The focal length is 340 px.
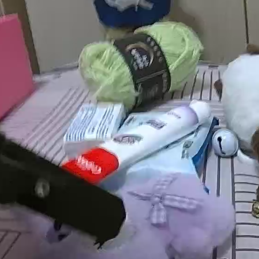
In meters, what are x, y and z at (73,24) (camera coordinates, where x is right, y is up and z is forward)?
(-0.181, 0.353, 1.110)

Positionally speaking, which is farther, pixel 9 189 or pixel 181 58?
pixel 181 58

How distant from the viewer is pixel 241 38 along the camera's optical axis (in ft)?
3.366

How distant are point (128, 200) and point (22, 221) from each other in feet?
0.293

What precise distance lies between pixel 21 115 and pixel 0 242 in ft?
0.743

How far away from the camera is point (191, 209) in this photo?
150 millimetres

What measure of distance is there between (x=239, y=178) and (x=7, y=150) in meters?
0.184

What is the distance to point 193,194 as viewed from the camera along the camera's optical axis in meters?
0.155

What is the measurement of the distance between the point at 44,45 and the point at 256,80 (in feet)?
3.362

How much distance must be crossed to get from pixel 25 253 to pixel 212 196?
109 millimetres

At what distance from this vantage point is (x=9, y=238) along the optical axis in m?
0.197

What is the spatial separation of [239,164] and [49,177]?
18.5 cm

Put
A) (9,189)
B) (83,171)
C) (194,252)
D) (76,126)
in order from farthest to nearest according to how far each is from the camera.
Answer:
1. (76,126)
2. (83,171)
3. (194,252)
4. (9,189)

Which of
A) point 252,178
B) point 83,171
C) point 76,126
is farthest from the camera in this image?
point 76,126

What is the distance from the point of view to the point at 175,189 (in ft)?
0.518

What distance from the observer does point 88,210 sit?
103 millimetres

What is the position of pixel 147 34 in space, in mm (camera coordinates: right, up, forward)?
(19, 97, 345)

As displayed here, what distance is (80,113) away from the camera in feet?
1.045

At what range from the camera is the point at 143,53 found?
0.329 meters

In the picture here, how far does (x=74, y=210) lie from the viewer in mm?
100

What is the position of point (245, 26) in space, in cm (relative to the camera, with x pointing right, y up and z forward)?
(35.5, 33.1, 100.7)

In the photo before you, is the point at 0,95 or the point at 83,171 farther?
the point at 0,95
